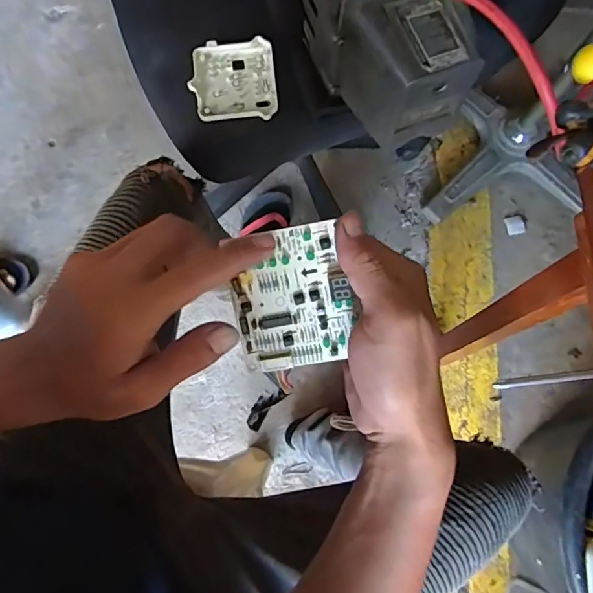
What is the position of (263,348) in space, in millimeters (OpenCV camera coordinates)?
(-22, 34, 319)

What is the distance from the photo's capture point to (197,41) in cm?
64.3

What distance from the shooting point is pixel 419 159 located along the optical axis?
3.917 ft

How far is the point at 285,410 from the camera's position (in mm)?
1039

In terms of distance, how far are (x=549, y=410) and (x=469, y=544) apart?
2.169 ft

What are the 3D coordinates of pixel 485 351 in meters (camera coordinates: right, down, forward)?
(0.413, 0.120, 1.074)

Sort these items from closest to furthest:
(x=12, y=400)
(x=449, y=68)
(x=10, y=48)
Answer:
(x=12, y=400), (x=449, y=68), (x=10, y=48)

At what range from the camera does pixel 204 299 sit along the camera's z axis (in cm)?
108.5

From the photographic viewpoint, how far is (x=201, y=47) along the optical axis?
638mm

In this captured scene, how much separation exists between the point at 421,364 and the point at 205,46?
556 millimetres

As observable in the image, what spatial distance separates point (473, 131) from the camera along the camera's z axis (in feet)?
3.981

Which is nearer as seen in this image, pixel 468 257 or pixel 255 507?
pixel 255 507

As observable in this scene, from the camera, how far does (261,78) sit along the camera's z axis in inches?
25.13

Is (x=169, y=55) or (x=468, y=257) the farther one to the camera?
(x=468, y=257)

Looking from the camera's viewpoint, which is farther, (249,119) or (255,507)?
(249,119)

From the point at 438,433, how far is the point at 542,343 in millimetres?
924

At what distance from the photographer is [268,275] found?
308 millimetres

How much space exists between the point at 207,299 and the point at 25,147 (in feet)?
1.937

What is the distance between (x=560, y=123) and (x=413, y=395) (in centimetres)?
22.9

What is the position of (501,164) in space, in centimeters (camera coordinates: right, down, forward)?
(47.9, -30.8, 114.9)

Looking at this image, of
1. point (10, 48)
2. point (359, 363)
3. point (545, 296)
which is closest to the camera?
point (359, 363)

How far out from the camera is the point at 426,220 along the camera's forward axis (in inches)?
44.79
